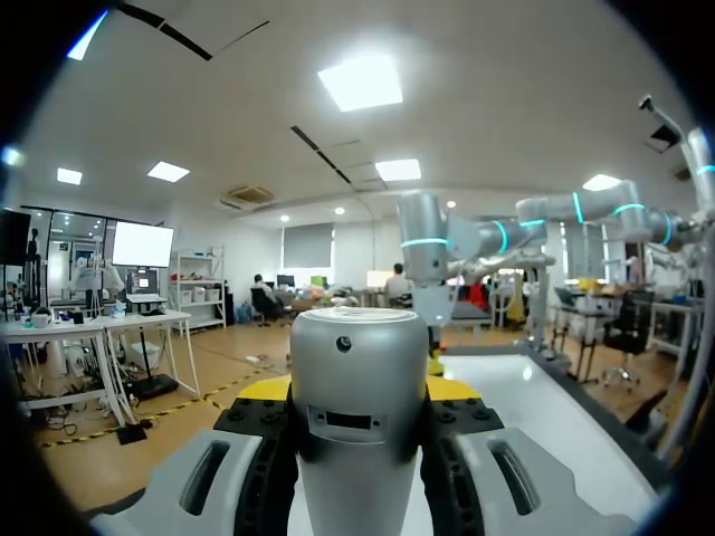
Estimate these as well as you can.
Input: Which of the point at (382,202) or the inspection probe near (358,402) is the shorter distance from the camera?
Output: Pretty sure it's the inspection probe near (358,402).
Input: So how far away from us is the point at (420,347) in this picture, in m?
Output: Depth: 0.078 meters.
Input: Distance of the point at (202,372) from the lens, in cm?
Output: Roughly 199.5 centimeters from the viewpoint.
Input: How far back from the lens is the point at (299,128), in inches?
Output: Depth: 84.3 inches.
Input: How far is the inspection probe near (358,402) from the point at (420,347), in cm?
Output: Around 2.8 centimeters, point to point.
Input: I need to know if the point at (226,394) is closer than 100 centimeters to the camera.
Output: no
